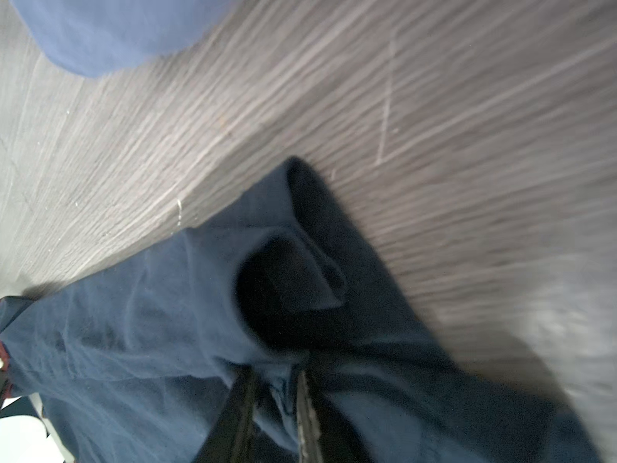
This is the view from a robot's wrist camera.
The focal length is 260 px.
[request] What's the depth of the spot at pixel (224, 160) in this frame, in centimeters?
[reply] 9.3 centimeters.
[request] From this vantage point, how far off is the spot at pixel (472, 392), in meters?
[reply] 0.075 meters.
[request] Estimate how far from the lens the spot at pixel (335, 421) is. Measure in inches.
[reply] 2.8 inches.
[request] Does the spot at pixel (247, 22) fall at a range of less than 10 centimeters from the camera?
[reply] Yes.
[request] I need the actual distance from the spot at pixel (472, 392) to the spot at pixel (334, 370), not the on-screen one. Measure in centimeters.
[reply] 3.7 centimeters.
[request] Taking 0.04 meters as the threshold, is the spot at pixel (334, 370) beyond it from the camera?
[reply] Yes.
